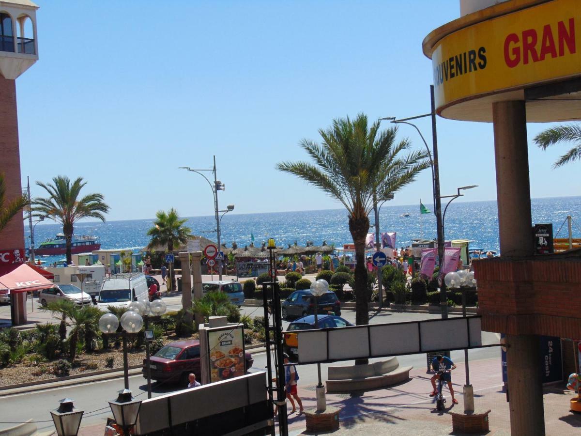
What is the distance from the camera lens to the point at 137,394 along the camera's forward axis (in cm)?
1733

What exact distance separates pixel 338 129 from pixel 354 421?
944cm

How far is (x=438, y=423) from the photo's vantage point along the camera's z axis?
13531mm

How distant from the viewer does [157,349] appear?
69.8ft

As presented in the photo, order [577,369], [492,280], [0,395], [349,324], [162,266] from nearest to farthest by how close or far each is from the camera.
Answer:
[492,280]
[577,369]
[0,395]
[349,324]
[162,266]

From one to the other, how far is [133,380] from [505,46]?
14560 millimetres

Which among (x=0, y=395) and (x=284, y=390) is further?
(x=0, y=395)

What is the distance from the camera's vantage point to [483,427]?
12773 mm

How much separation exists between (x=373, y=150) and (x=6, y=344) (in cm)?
1287

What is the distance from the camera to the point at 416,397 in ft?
52.0

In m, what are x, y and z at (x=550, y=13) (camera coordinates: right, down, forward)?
(3.29, -2.59, 8.26)

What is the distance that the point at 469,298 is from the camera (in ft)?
92.3

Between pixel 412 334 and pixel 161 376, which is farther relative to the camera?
pixel 161 376

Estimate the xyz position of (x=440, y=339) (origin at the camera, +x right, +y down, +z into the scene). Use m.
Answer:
(2.73, 2.21, 11.84)

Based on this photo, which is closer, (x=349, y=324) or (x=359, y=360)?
(x=359, y=360)

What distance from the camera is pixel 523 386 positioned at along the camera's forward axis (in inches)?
375

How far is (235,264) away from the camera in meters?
51.1

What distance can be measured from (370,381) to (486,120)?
8.32m

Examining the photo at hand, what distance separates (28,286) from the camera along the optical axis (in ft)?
90.4

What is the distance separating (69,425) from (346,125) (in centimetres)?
1376

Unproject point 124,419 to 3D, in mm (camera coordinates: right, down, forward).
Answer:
(-2226, 2707, 8742)

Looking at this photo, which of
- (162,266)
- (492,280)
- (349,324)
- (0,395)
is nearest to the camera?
(492,280)

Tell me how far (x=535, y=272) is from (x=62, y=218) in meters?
42.4
